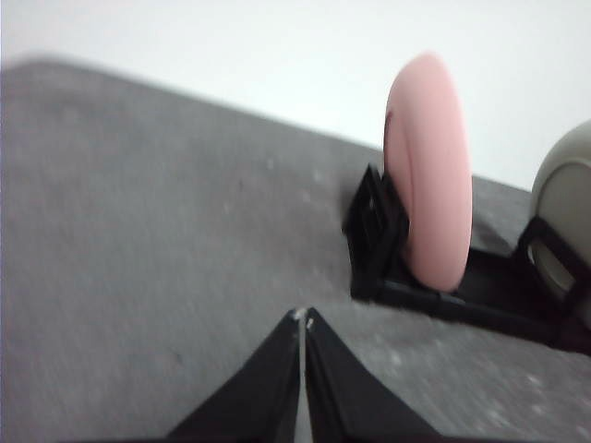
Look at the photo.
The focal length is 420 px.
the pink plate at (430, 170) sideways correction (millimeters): right by 83
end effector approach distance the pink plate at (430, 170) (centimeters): 16.5
